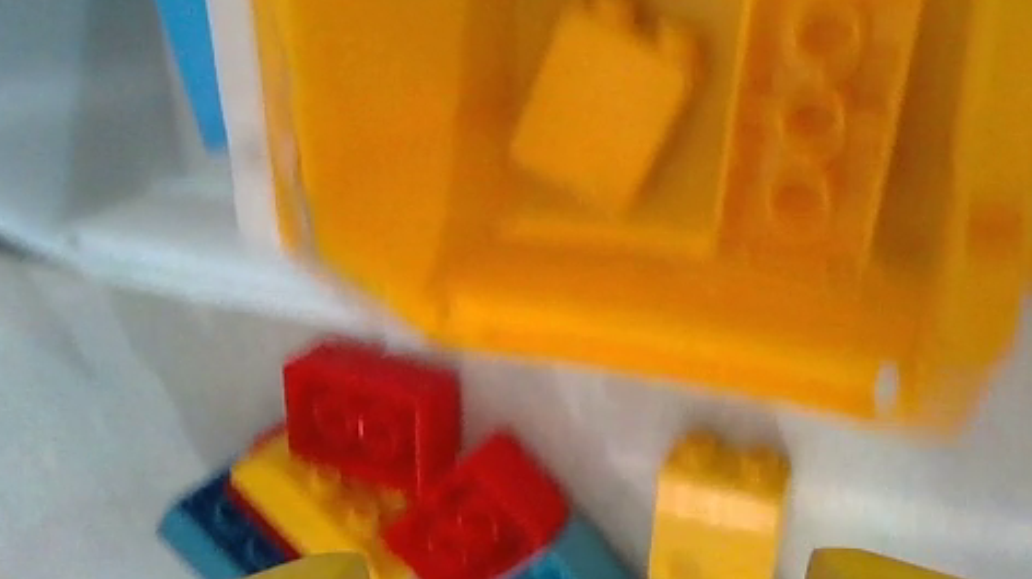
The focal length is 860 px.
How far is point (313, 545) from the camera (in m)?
0.257
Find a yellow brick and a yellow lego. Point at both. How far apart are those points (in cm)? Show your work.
Yellow brick: at (315, 510), depth ≈ 25.2 cm
Yellow lego: at (720, 503), depth ≈ 21.1 cm
Difference across the image ≈ 11.3 cm
Depth difference = 25.2 − 21.1 = 4.1 cm
Distance = √(difference across the image² + depth difference²) = √(11.3² + 4.1²) = 12.0 cm
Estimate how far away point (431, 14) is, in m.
0.171
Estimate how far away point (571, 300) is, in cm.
18.0
